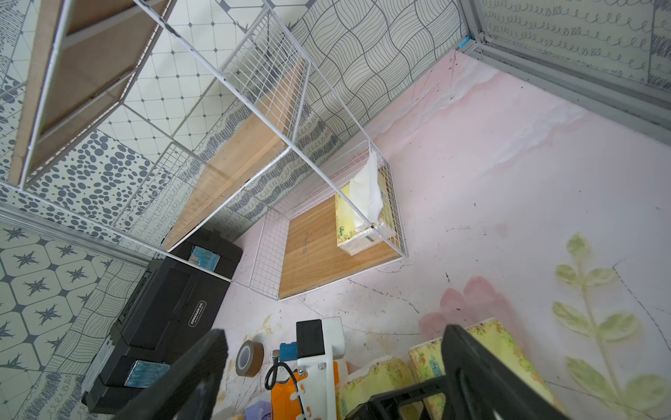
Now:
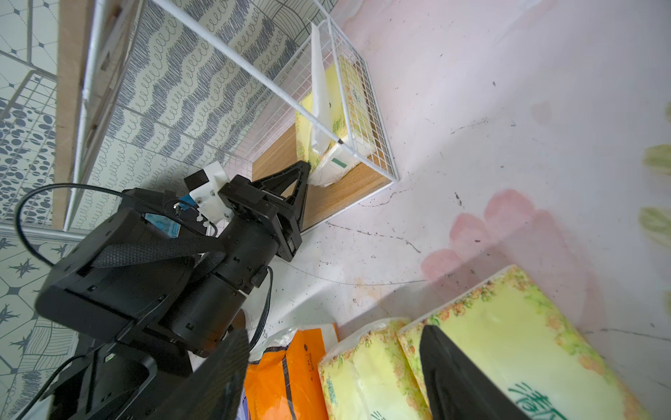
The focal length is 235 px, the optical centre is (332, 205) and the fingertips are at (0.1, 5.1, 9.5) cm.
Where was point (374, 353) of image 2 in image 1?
[380, 378]
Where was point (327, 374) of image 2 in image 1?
[342, 394]
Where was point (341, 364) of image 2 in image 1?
[353, 387]
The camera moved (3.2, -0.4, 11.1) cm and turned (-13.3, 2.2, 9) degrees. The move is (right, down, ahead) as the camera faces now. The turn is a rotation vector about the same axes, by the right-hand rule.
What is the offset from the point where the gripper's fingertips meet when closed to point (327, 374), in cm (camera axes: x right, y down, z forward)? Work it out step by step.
In image 1: (342, 394)
Lens distortion: small
Corrected for the turn = (342, 394) rotated by (13.3, -2.2, -9) degrees = (354, 314)
Parallax in y = 314 - 374 = -60 px
Pixels from centre = 314 - 205 = 109 px
Depth = (focal length * move down - pixels from centre * move ahead) / parallax = (235 * (-0.4) - 109 * 11.1) / (-60) = (-94 - 1209.9) / (-60) = -1303.9 / (-60) = 21.7 cm
Right of the camera ≈ -0.4 cm
Down from the camera ≈ 14.5 cm
Offset = (right, down, depth) - fingertips = (-0.4, 14.5, 21.7) - (0.1, 5.1, 9.5) = (-0.5, 9.4, 12.2) cm
Would the fingertips close on that exact spot? no
